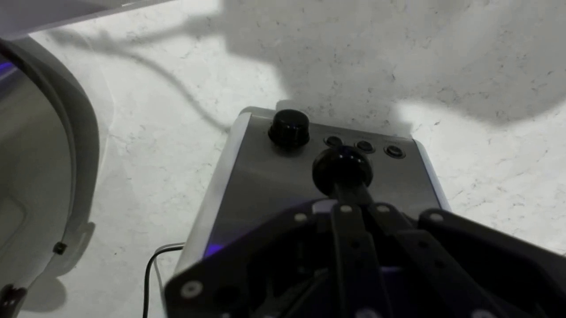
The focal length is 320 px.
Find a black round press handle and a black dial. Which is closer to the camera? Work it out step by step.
Black round press handle: pixel (342, 169), depth ≈ 16.7 cm
Black dial: pixel (289, 128), depth ≈ 21.9 cm
Compare the depths: 16.7 < 21.9
Answer: black round press handle
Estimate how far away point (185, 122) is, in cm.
29.3
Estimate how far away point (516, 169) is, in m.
0.294
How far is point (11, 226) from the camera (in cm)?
23.4
